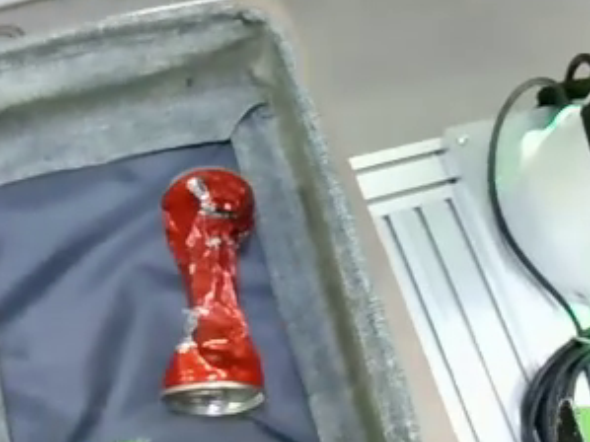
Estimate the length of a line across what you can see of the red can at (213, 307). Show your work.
Actual size ≈ 13.3 cm
Opposite edges: (213, 168), (213, 415)
Size in the image = 415 − 168 = 247 px
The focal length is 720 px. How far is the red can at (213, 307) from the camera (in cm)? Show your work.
Depth = focal length × actual size / size in the image = 720 × 13.3 / 247 = 38.8 cm
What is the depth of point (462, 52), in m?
1.658
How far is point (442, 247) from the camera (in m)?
0.601
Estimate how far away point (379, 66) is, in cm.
159.9
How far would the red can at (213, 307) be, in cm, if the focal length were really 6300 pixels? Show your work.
Depth = focal length × actual size / size in the image = 6300 × 13.3 / 247 = 339.2 cm
